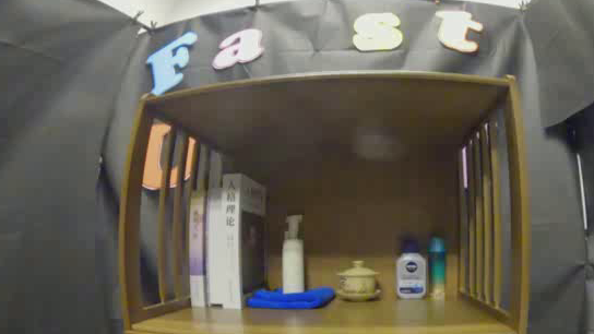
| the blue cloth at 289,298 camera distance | 57.8 cm |
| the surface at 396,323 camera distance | 41.8 cm |
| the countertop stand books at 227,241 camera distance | 61.9 cm |
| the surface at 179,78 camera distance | 145.0 cm |
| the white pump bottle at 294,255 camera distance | 70.3 cm |
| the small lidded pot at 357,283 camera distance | 62.6 cm |
